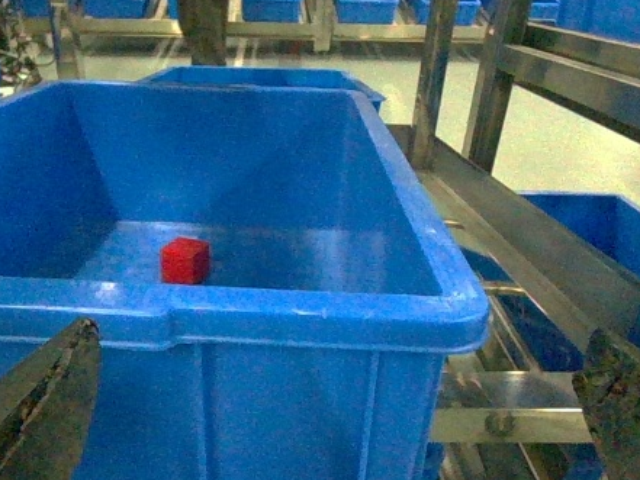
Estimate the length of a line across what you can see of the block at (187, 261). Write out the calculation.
Real span ≈ 4.8 cm
Edges: (160, 261), (209, 261)
Apparent span = 209 - 160 = 49 px
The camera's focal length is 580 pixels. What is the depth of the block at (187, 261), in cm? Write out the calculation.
Distance from the camera = focal length * real span / apparent span = 580 * 4.8 / 49 = 56.8 cm
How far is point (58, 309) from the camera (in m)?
0.204
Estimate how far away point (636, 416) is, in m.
0.085
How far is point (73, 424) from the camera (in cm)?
8.8
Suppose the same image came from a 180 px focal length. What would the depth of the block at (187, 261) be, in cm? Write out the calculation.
Distance from the camera = focal length * real span / apparent span = 180 * 4.8 / 49 = 17.6 cm
